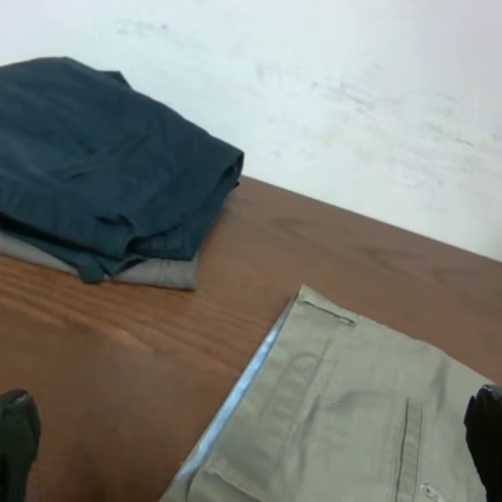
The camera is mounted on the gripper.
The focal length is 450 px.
Before approaching the khaki cloth at column 336, row 427, the arm must first move 0.055 metres right and 0.161 metres down.
The along-axis distance from the fingertips to the khaki cloth at column 336, row 427 works out to 0.145 metres.
